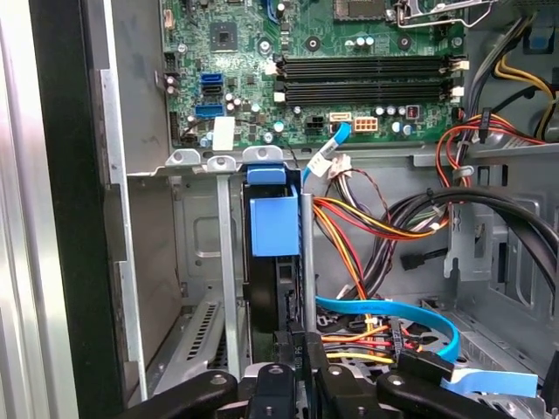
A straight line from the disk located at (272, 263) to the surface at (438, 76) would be 22.3 cm long.
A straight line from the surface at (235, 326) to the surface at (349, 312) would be 7.7 cm long.
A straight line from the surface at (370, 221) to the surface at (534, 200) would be 10.1 cm long.
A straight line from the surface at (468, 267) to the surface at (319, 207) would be 12.3 cm long.
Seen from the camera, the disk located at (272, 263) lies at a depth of 15.8 cm.
